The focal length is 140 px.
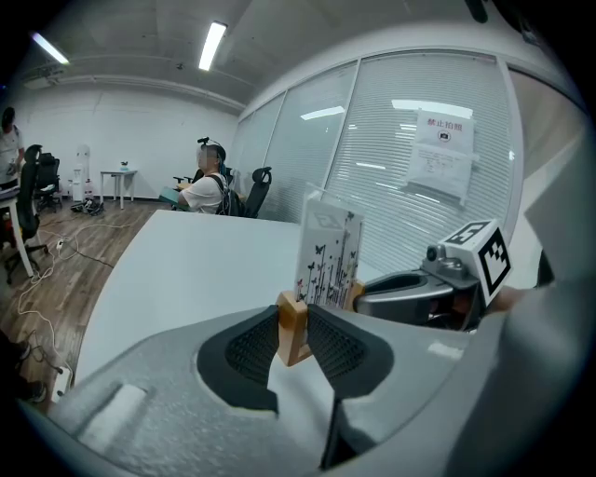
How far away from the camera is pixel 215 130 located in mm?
2909

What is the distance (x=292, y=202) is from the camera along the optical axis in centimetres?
133.4

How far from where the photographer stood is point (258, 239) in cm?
65.1

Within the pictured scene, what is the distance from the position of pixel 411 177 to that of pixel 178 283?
1054 millimetres

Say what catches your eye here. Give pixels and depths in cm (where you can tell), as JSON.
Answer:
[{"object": "wooden block", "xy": [291, 328], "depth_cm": 10.4}, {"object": "card", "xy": [328, 253]}]

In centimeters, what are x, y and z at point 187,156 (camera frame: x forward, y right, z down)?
(273.1, -273.7, -204.1)

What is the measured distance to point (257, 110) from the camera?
86.44 inches

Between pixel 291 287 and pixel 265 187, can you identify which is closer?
pixel 291 287

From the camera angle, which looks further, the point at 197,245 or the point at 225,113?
the point at 225,113

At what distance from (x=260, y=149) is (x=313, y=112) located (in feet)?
3.495

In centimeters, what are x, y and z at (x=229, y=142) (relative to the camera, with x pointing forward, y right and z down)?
(323.3, -184.0, -261.7)

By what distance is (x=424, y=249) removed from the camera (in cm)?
57.4

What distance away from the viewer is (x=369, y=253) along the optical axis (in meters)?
0.794

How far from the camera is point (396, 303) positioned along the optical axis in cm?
11.1

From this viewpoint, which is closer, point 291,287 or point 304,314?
point 304,314

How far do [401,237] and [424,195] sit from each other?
0.255 meters

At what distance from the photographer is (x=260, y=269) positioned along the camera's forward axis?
0.437 m

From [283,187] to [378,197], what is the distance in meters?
0.979
